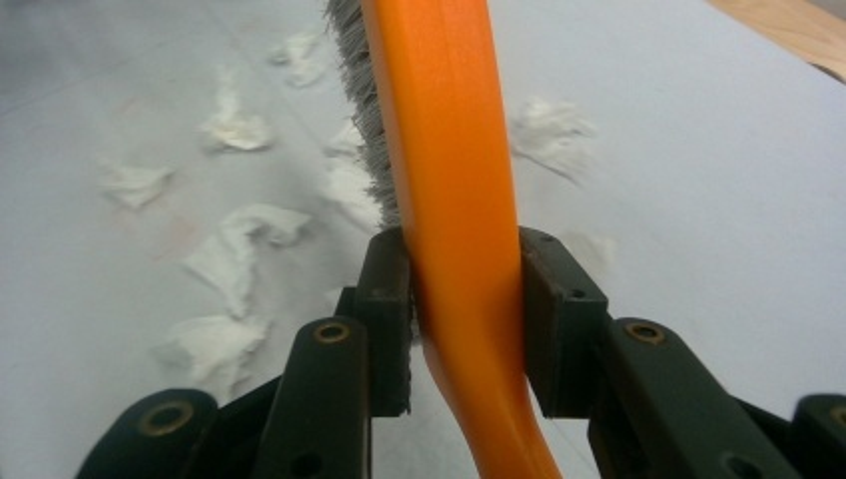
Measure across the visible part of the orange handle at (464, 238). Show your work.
Real size ≈ 2.2 cm
Opposite edges: (409, 249), (517, 228)
Size in the image = √((517 - 409)² + (249 - 228)²) = 110 px
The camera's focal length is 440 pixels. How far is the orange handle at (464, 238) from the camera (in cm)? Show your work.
Depth = focal length × real size / size in the image = 440 × 2.2 / 110 = 8.8 cm
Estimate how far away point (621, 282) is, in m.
0.22
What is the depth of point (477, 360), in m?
0.09
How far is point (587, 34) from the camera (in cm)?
30.4
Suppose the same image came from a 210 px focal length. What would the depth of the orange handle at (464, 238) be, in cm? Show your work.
Depth = focal length × real size / size in the image = 210 × 2.2 / 110 = 4.2 cm
